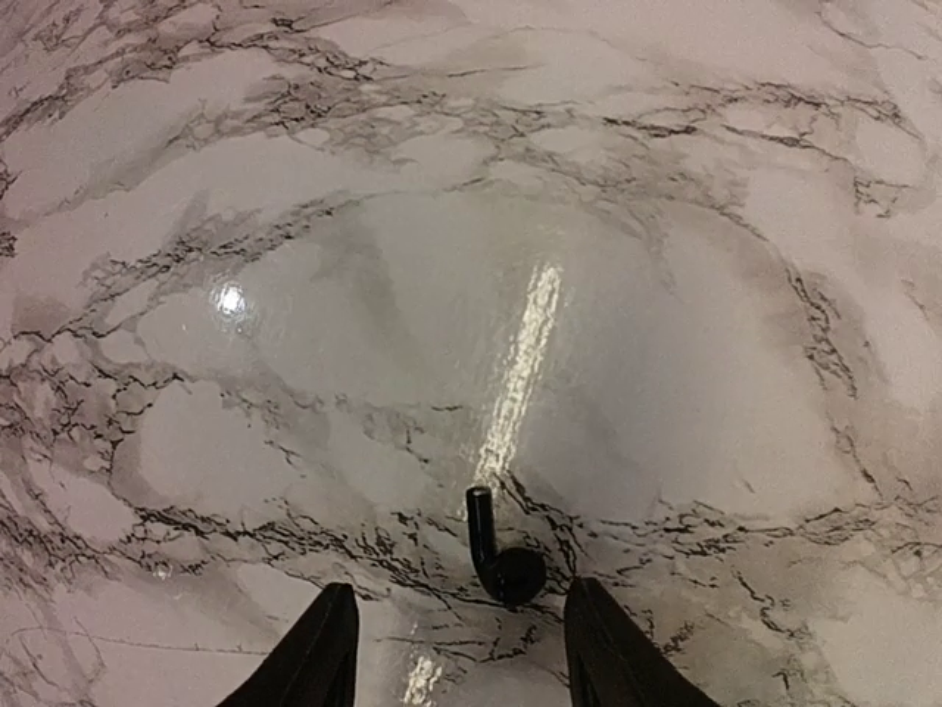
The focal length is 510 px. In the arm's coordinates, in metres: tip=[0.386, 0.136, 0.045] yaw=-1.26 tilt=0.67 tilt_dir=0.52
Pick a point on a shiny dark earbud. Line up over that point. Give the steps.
Shiny dark earbud: pixel (511, 573)
Spot straight below the gripper: (481, 574)
Error right in the image ≈ 0.008 m
Error up in the image ≈ 0.001 m
Image right, in the arm's axes = (cos(yaw), sin(yaw)) = (cos(-1.26), sin(-1.26)) = (0.306, -0.952)
Image up, in the arm's axes = (-sin(yaw), cos(yaw)) = (0.952, 0.306)
Move = error right * image right + error up * image up = 0.008 * (0.306, -0.952) + 0.001 * (0.952, 0.306) = (0.003, -0.007) m
Target = tip + move = (0.386, 0.136) + (0.003, -0.007) = (0.389, 0.129) m
Length of the move = sqrt(0.003^2 + (-0.007)^2) = 0.008 m
Lined up before the move (within 0.02 m)? 0.008 < 0.02, so yes
